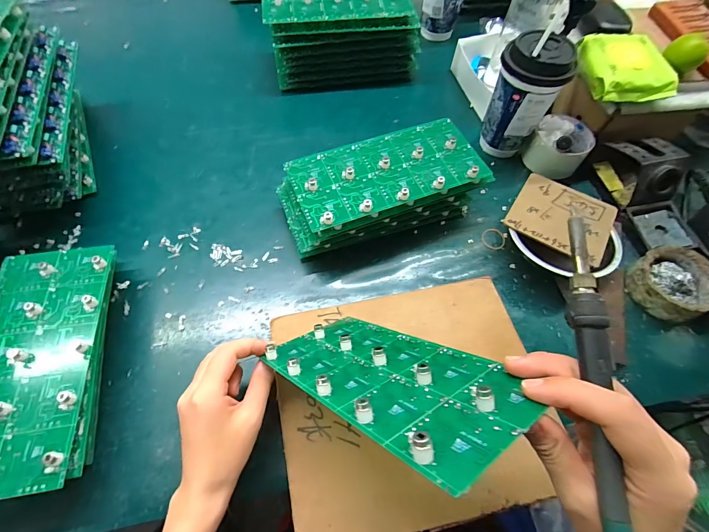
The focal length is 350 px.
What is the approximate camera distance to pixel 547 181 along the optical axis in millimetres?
476

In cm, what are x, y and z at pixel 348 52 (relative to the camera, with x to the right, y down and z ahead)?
(-1.1, -35.5, 57.7)

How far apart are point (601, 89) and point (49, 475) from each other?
0.704 meters

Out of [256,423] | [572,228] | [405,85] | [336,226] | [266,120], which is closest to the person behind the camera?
[572,228]

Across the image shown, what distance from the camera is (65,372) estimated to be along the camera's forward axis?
1.015 ft

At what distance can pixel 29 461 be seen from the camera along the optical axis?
0.274m

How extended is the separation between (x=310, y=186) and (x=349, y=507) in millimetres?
316

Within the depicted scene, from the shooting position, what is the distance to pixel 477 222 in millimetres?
476

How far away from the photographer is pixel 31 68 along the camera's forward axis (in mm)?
414

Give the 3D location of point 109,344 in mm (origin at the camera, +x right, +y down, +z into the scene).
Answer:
(-269, 85, 380)

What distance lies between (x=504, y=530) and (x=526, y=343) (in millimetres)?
293

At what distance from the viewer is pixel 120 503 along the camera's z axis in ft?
1.000

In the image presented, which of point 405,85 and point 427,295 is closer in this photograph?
point 427,295

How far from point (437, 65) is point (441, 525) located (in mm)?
731

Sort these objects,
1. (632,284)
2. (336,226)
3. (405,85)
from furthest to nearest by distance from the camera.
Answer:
(405,85) → (632,284) → (336,226)

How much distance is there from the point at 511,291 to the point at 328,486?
29.9 cm

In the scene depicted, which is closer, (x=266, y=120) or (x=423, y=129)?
(x=423, y=129)

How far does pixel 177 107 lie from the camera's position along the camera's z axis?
581 mm

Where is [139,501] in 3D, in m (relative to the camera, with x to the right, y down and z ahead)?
(-0.190, 0.207, 0.306)

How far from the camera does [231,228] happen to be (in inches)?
18.16

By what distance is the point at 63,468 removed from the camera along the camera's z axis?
0.272 meters

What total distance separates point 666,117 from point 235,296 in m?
0.658

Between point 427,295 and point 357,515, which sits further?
point 427,295
